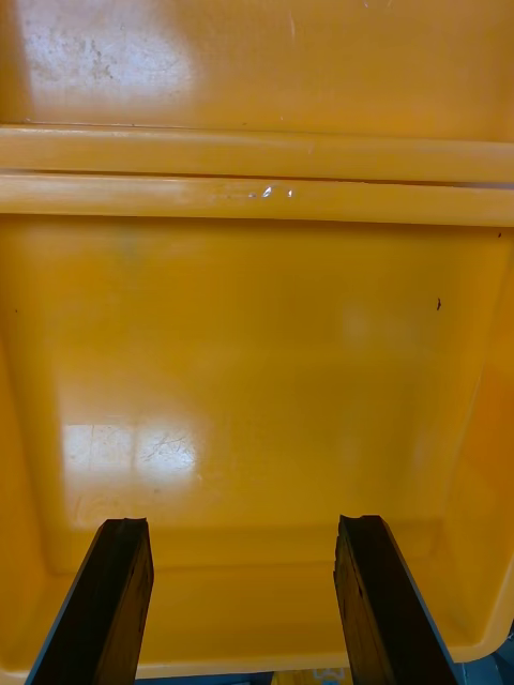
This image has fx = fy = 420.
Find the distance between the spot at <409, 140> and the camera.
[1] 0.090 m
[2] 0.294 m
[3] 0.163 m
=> [3]
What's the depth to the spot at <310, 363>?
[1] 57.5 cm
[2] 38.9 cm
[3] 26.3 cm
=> [3]
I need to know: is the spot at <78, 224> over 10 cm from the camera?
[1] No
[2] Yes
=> [2]
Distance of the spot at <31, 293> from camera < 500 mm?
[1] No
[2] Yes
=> [2]
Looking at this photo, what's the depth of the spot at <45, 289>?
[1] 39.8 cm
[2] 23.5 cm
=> [2]
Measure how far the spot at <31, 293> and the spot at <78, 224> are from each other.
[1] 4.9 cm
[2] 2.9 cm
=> [1]
